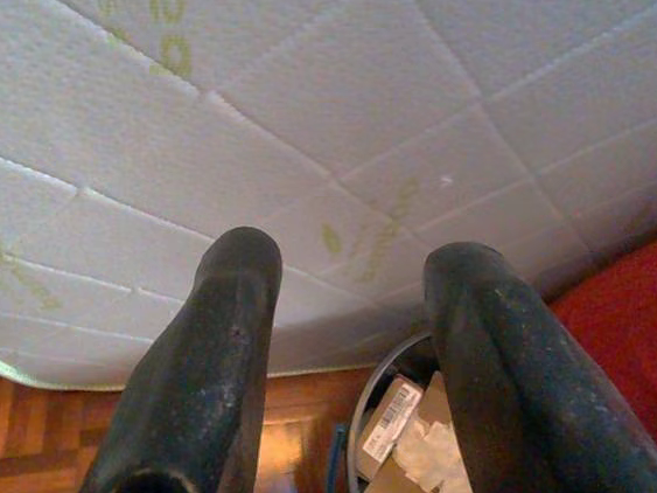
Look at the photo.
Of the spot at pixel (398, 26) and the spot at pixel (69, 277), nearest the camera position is the spot at pixel (398, 26).
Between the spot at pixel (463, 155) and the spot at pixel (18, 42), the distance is 0.23 meters.
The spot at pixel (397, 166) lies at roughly 0.29 meters from the camera.
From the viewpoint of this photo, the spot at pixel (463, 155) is 0.29 meters away.
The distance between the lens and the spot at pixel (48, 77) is 0.20 meters.
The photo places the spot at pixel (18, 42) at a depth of 0.19 meters.
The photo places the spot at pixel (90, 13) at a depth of 0.18 meters.
